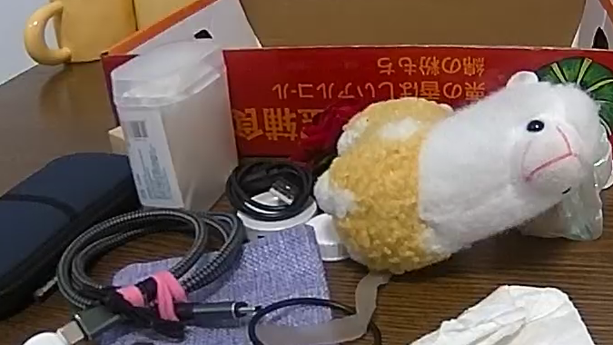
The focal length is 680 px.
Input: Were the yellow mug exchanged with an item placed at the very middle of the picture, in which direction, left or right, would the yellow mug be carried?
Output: right
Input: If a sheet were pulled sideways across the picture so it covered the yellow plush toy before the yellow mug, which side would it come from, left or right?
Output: right
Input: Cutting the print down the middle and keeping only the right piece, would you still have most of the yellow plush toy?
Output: yes
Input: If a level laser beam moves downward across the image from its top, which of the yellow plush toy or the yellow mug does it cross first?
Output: the yellow mug
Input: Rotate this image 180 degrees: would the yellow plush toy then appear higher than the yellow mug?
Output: yes
